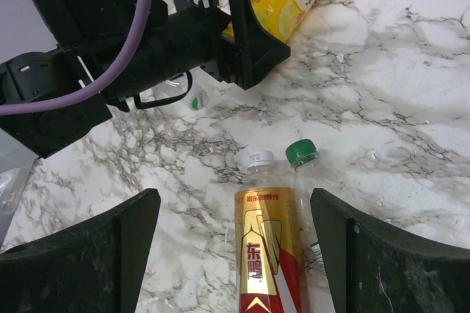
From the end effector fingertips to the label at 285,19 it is 26cm.
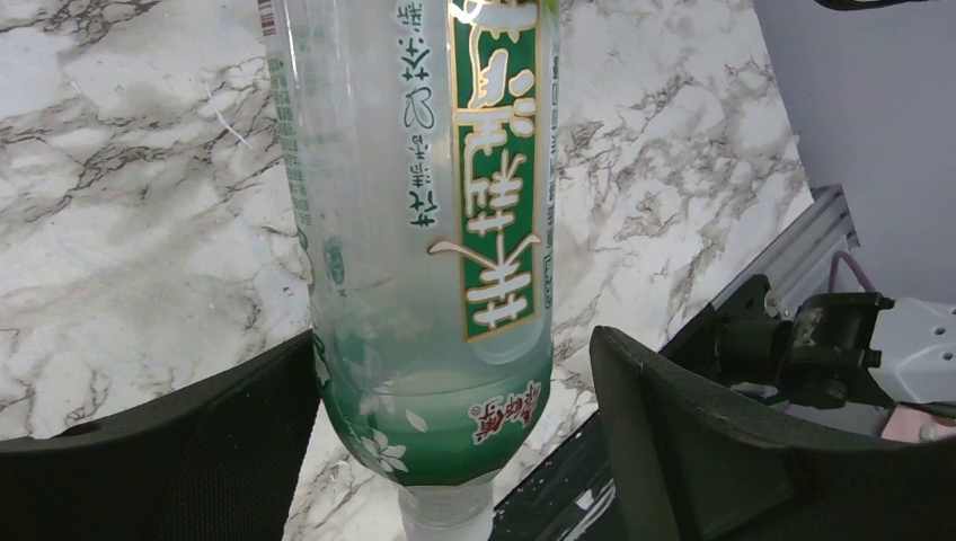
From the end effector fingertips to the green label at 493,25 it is 9cm.
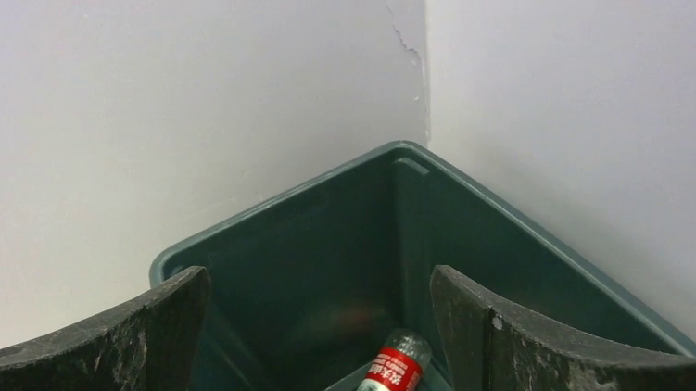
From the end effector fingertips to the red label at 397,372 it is 37cm.
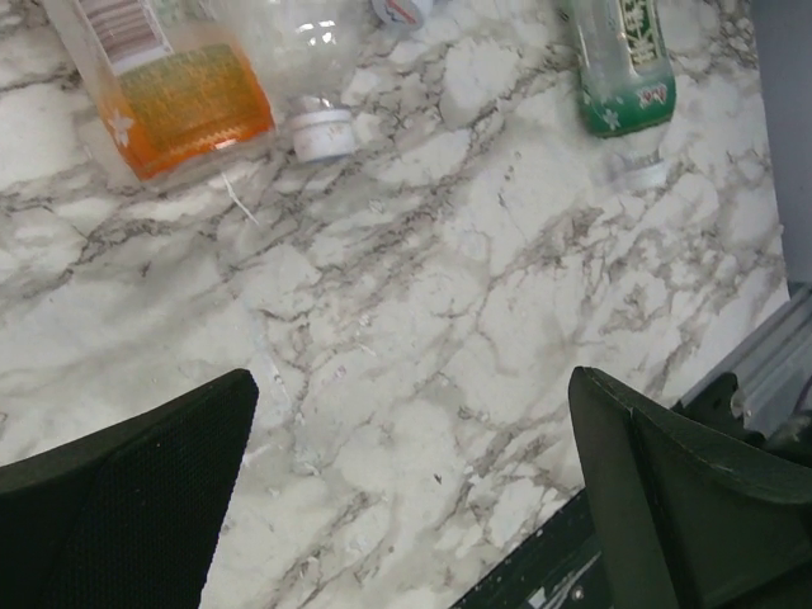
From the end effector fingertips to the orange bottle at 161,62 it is 16cm.
